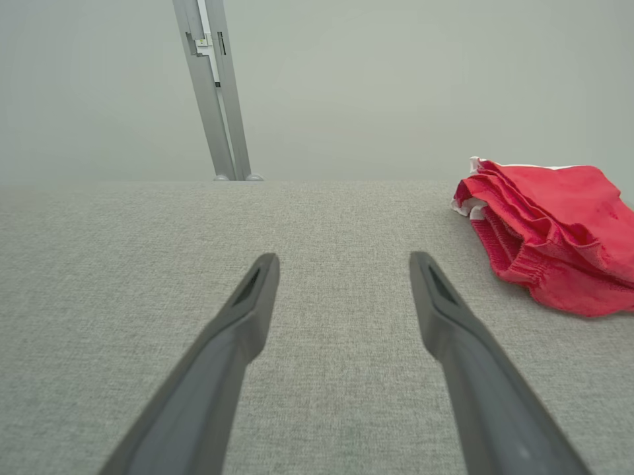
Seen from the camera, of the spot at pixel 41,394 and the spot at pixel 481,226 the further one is the spot at pixel 481,226.
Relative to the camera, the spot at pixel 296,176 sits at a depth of seventy centimetres.
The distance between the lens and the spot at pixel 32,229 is thirty centimetres.
